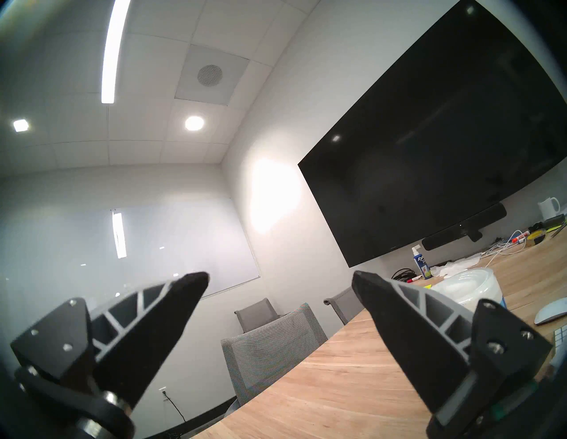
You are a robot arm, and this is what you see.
Does pixel (x=449, y=168) lie farther from the camera than pixel (x=193, y=381)?
no
How far away from the viewer does pixel (x=273, y=150) sit? Roughly is fine.
approximately 7 ft
Looking at this photo, is pixel (x=128, y=41) farther from the camera than pixel (x=203, y=389)?
no
Is pixel (x=100, y=226) less than 3.1 ft from the camera?
no
Check whether the distance from the camera to pixel (x=226, y=357) exceeds 2 ft.
yes
